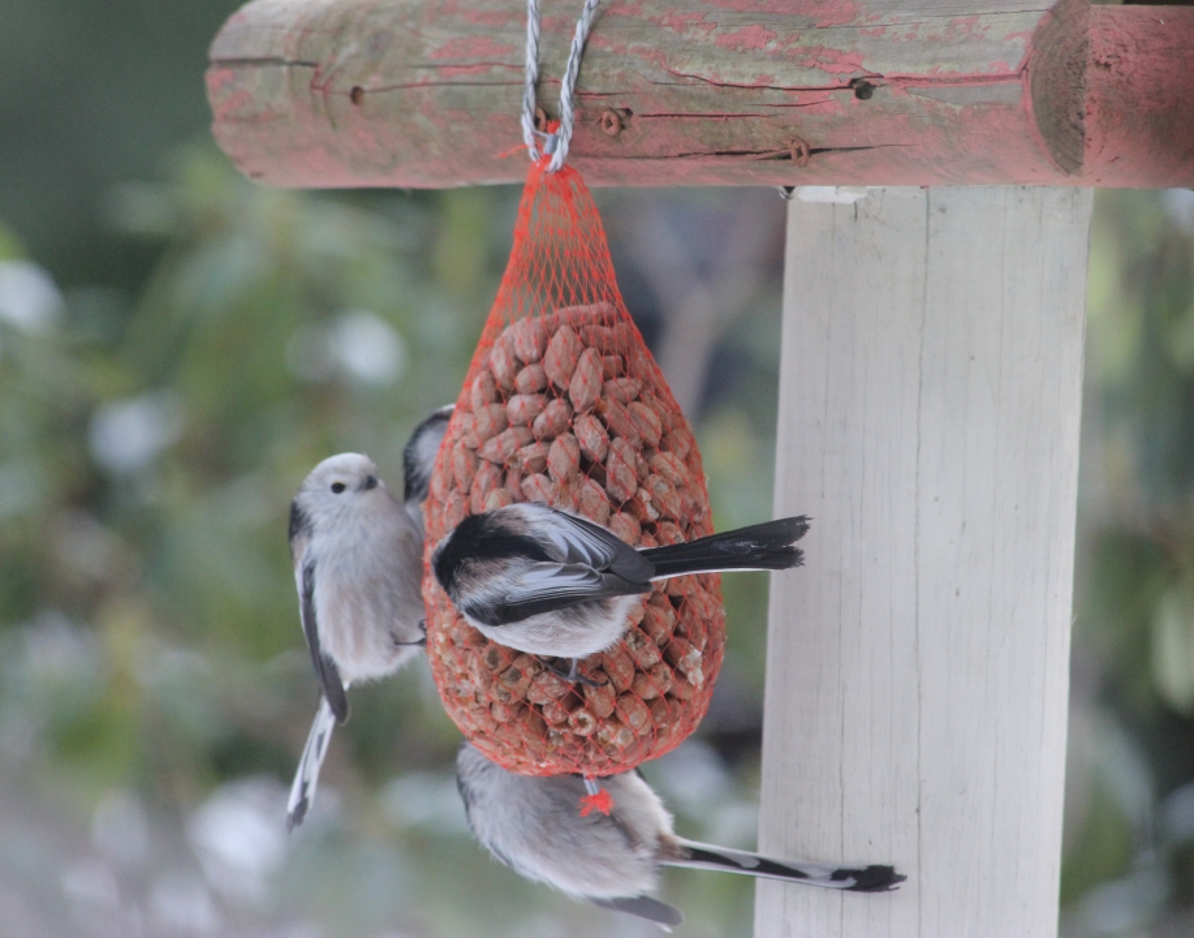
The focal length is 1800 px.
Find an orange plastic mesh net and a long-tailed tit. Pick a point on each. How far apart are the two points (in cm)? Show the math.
Orange plastic mesh net: pixel (595, 468), depth ~ 50.6 cm
Long-tailed tit: pixel (612, 840), depth ~ 55.9 cm
Gap in the image plane ~ 11.6 cm
Depth gap = 55.9 - 50.6 = 5.3 cm
Straight-line distance = sqrt(gap in the image plane**2 + depth gap**2) = sqrt(11.6**2 + 5.3**2) = 12.8 cm
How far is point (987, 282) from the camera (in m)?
0.500
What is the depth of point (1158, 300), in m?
0.828
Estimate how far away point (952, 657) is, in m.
0.506
